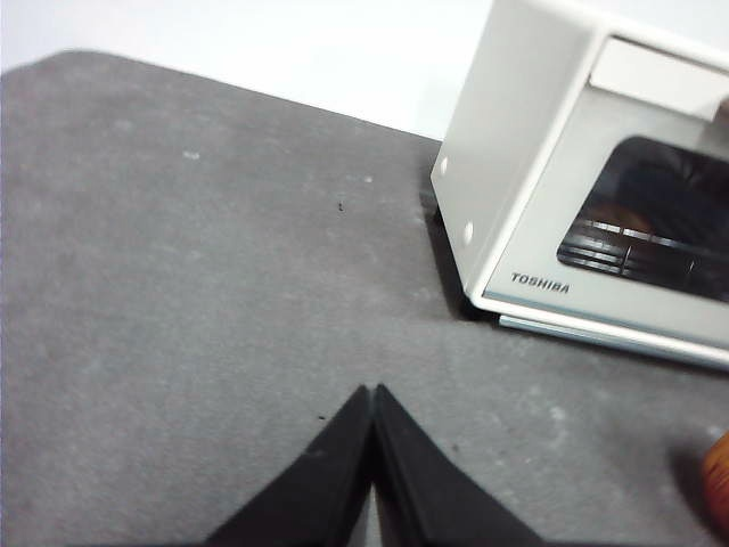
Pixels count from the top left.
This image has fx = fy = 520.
1. Work out how much farther the spot at (206, 169) lies from the camera than the spot at (657, 153) does. Answer in cm. Use a full sentence.
The offset in depth of the spot at (206, 169) relative to the spot at (657, 153) is 17.1 cm.
2. Q: distance between the spot at (564, 504) and the spot at (88, 40) in cm? Use a full sentence.
The distance of the spot at (564, 504) from the spot at (88, 40) is about 71.4 cm.
3. Which is nearer in depth, the spot at (88, 40) or the spot at (279, 327)? Use a full sentence.
Between the spot at (88, 40) and the spot at (279, 327), the one that comes first in depth is the spot at (279, 327).
4. Which has the larger distance to the camera, the spot at (564, 504) or the spot at (595, 365)? Use a full sentence.
Of the spot at (564, 504) and the spot at (595, 365), the camera is farther from the spot at (595, 365).
5. camera to the spot at (73, 383) distance pls
Answer in cm. Use a full sentence.
In camera coordinates, the spot at (73, 383) has a depth of 24.5 cm.
6. Could you work out the distance between the spot at (73, 383) and the spot at (595, 365) in cm? Use a full sentence.
The vector from the spot at (73, 383) to the spot at (595, 365) has a length of 33.2 cm.
